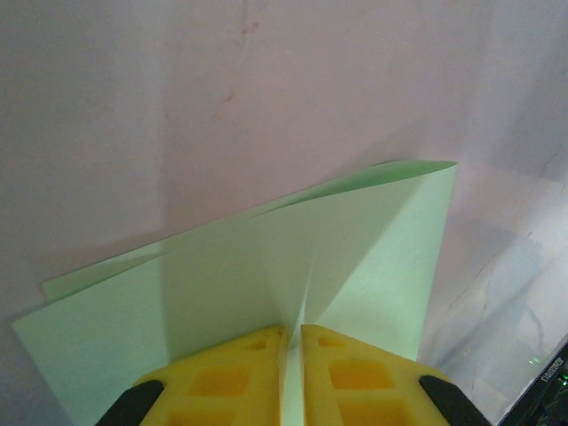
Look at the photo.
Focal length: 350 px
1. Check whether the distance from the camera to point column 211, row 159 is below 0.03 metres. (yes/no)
No
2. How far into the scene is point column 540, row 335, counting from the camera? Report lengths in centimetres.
30.3 centimetres or so.
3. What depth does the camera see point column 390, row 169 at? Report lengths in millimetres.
Maybe 94 millimetres.
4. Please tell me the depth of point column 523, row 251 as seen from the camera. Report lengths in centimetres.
I'd say 19.2 centimetres.
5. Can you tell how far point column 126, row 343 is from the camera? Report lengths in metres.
The depth is 0.066 metres.
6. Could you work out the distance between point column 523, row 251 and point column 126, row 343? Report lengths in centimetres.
That's roughly 20.6 centimetres.
